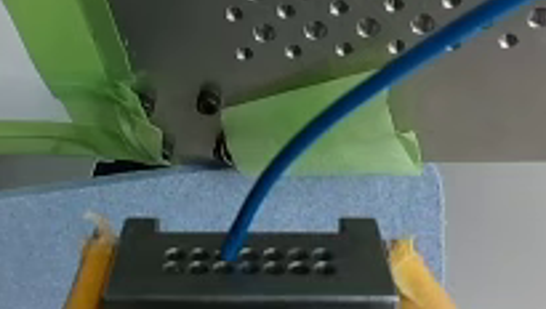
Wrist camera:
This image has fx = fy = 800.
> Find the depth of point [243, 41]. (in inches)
12.5 in
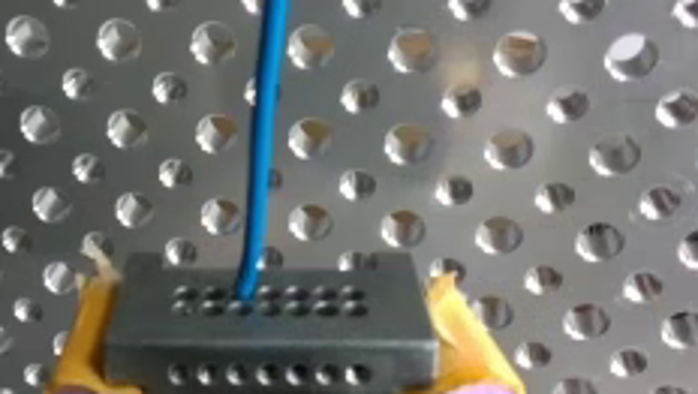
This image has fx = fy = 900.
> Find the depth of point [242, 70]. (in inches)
7.2 in
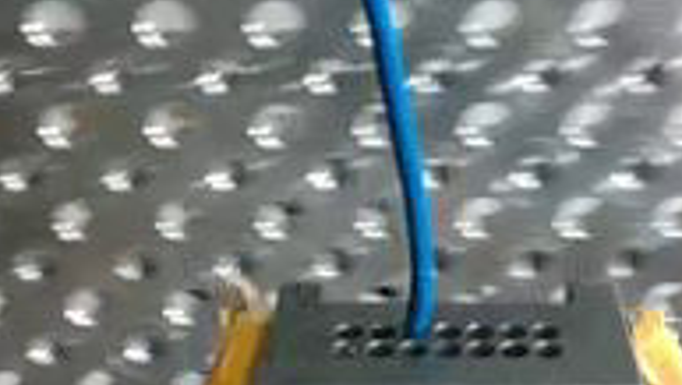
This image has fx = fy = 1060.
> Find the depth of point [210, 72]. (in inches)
8.0 in
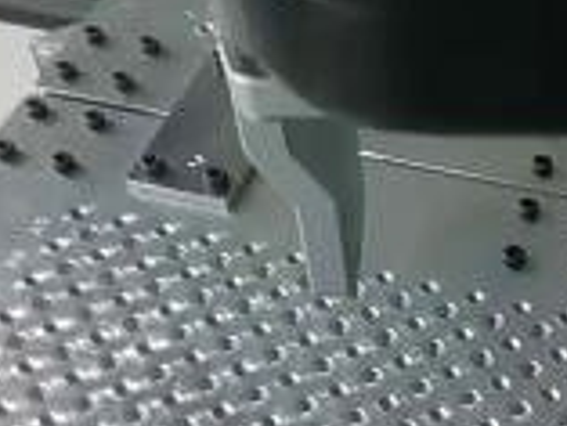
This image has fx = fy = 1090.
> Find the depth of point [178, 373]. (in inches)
17.4 in
